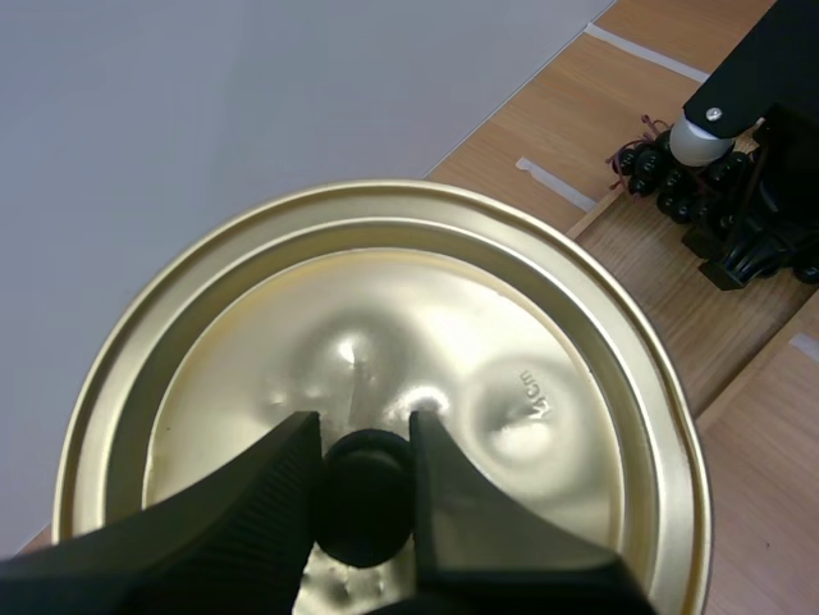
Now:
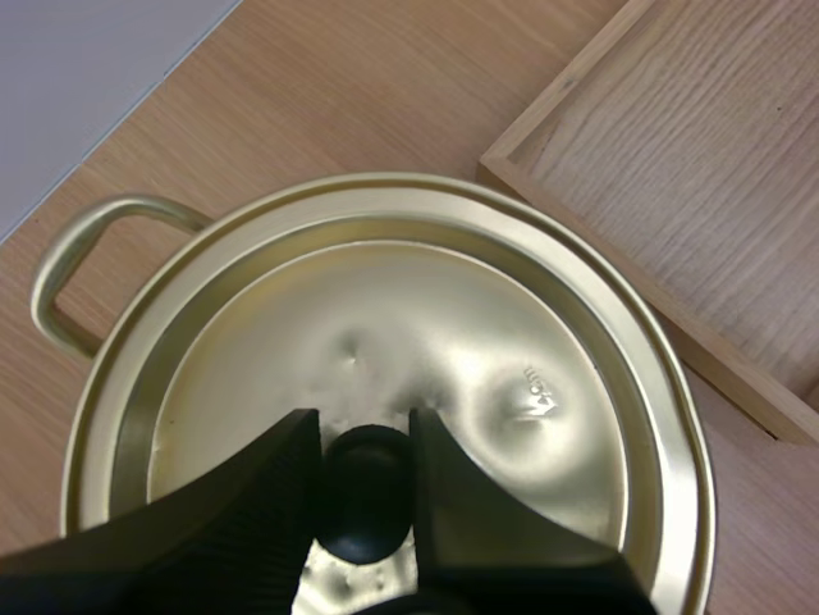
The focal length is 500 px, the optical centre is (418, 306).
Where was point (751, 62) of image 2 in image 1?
[644, 258]
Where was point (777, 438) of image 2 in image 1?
hidden
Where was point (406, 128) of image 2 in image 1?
hidden
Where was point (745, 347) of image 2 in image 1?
hidden
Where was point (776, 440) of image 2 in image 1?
hidden
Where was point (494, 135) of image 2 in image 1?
hidden
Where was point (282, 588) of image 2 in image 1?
on the gripper
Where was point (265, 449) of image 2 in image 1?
on the gripper
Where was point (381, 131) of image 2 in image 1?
hidden
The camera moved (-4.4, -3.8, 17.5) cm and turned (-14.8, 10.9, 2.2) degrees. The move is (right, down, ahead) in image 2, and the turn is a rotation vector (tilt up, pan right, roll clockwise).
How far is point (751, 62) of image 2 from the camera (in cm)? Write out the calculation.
Same point in image 1: (644, 258)
Lens distortion: small
With the camera's turn undone = (644, 258) rotated by (14.8, -10.9, -2.2) degrees = (542, 122)
Disparity in x = 542 - 751 = -209 px
Pixels from centre = 542 - 418 = 124 px
Depth = (focal length * move right - pixels from centre * move ahead) / disparity = (500 * (-4.4) - 124 * 17.5) / (-209) = (-2200 - 2170) / (-209) = -4370 / (-209) = 20.9 cm
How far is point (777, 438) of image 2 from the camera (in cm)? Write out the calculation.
Same point in image 1: hidden, so can't triangulate
Depth by eye ≈ 19.3 cm
